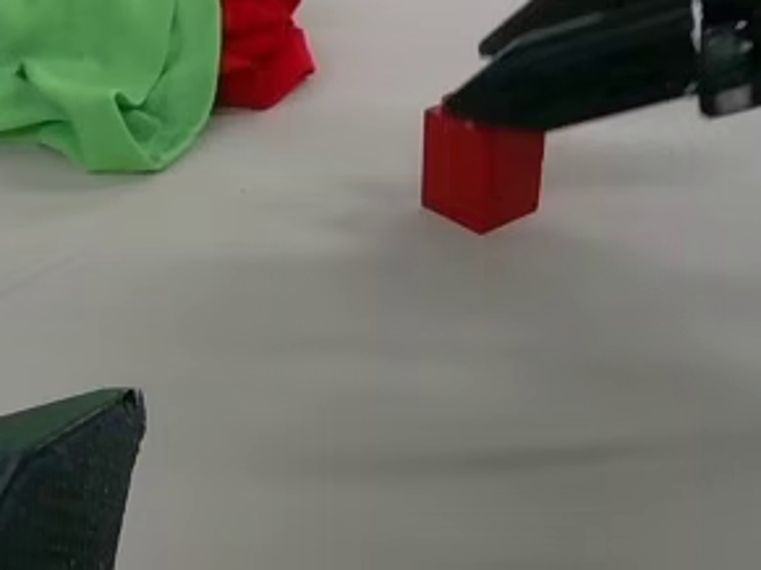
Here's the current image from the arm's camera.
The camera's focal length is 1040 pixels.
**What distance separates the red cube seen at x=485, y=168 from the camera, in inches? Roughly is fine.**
Roughly 14 in.

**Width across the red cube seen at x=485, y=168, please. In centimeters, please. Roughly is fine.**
Around 4 cm across.

